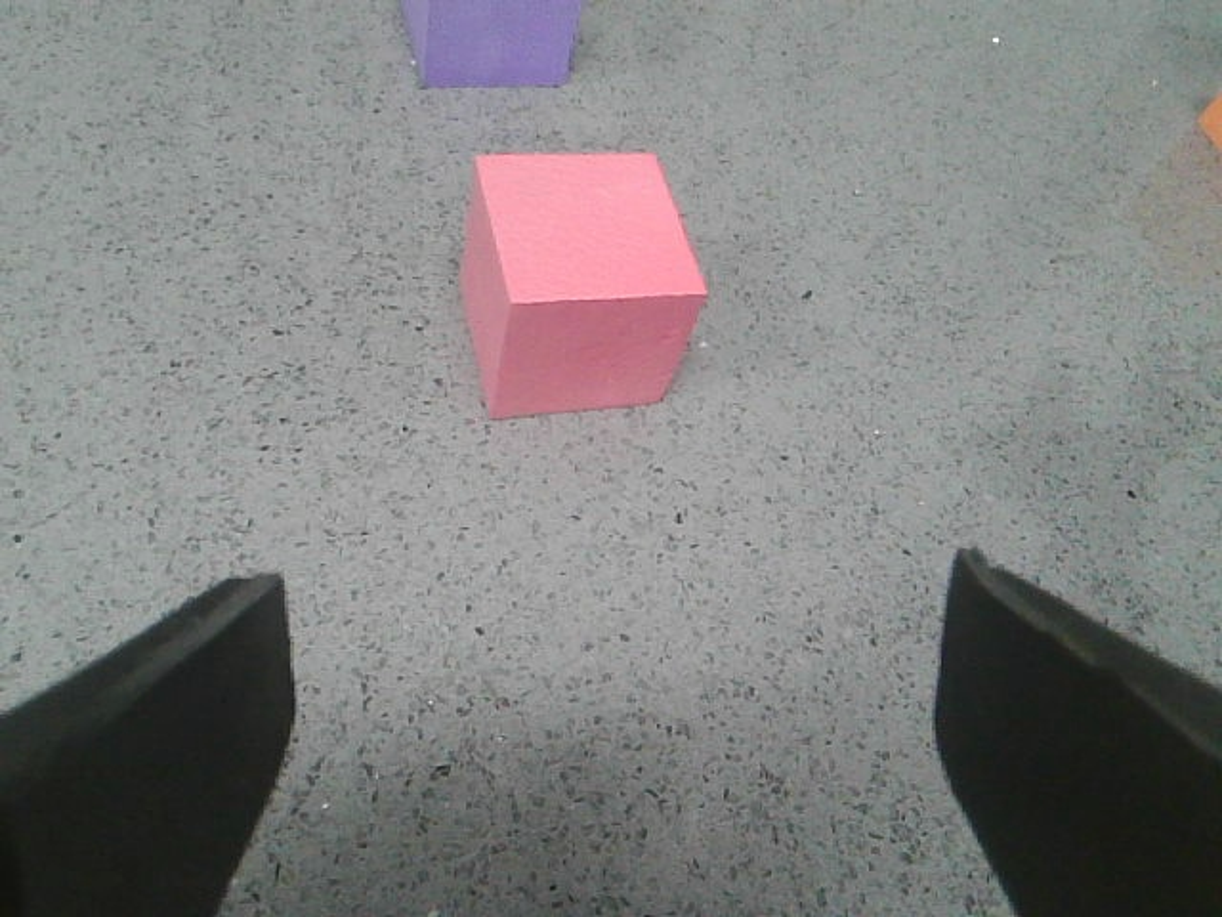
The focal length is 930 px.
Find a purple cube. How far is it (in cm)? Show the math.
Position in the image: (489, 41)
Endpoints: (411, 43), (573, 43)
Size in the image = 573 − 411 = 162 px
Physical size ≈ 6.5 cm
Distance from the camera = focal length × physical size ÷ size in the image = 930 × 6.5 ÷ 162 = 37.3 cm
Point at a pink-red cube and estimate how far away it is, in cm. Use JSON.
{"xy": [579, 277], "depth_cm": 26.7}
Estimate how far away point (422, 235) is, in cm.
33.9
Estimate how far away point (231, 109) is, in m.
0.35
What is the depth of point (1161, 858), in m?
0.07
